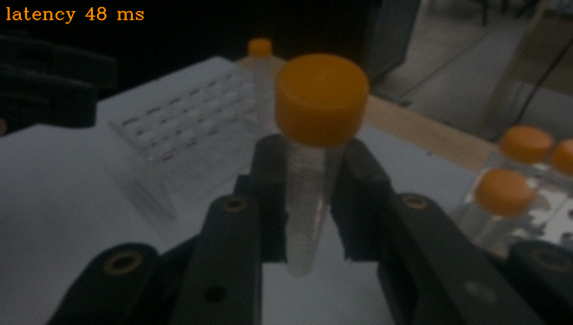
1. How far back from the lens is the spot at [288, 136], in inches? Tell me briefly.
It's roughly 2.4 in from the lens.
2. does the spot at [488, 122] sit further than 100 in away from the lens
no
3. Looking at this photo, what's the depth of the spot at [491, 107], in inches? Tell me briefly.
The depth is 52.8 in.
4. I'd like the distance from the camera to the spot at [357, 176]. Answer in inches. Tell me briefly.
The camera is 2.9 in from the spot at [357, 176].
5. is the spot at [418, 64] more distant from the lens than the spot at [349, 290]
yes
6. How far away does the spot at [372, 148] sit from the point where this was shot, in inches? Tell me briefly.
I'd say 13.6 in.
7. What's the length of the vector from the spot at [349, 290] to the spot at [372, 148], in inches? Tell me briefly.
Somewhere around 6.9 in.
